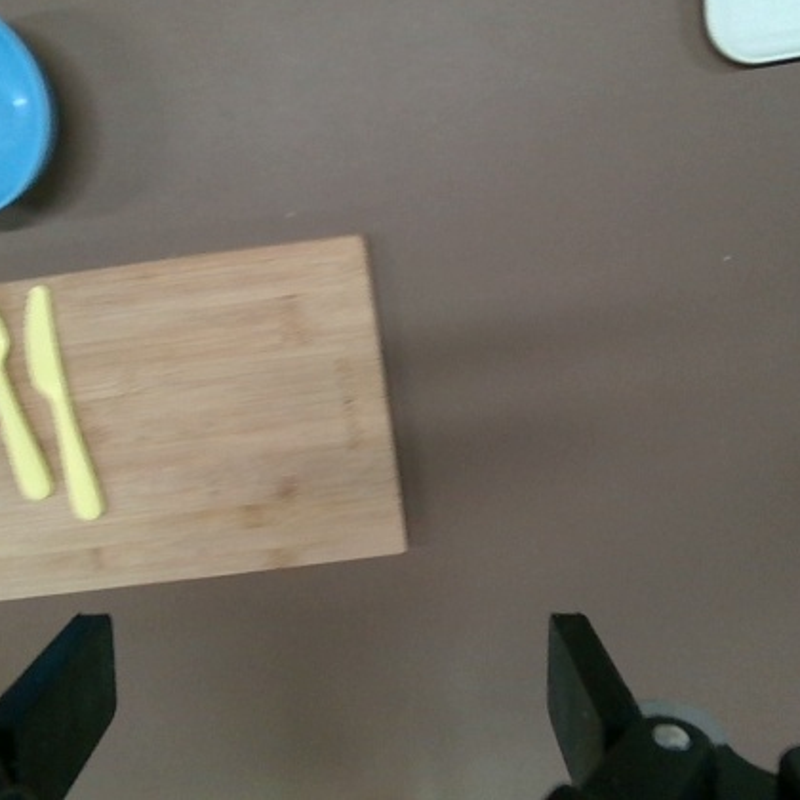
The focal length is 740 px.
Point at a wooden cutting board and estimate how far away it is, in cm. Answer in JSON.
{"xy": [174, 412], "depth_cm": 53.0}
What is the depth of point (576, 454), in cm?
55.1
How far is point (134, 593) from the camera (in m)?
0.58
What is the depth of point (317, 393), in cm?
52.7
